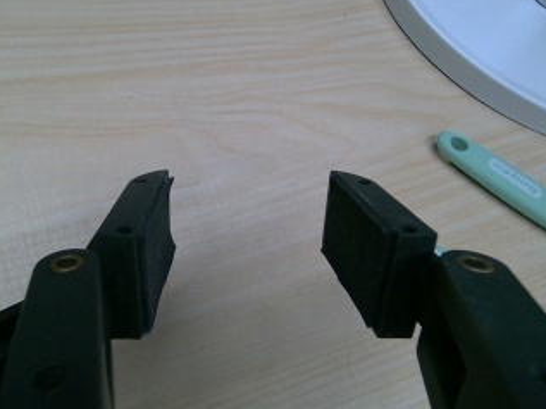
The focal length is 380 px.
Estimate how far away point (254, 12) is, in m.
0.191
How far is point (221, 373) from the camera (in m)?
0.111
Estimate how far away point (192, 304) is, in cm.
11.9
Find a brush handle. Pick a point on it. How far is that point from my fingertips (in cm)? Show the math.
Where the fingertips would meet: pixel (255, 227), depth ≈ 11.4 cm
Brush handle: pixel (512, 185), depth ≈ 15.6 cm
Ahead = object depth - fingertip depth = 15.6 - 11.4 = 4.2 cm
Right of the fingertips ≈ 11.2 cm
Down from the fingertips ≈ -1.5 cm
Straight-line distance = √(ahead² + right² + down²) = √(4.2² + 11.2² + (-1.5)²) = 12.1 cm
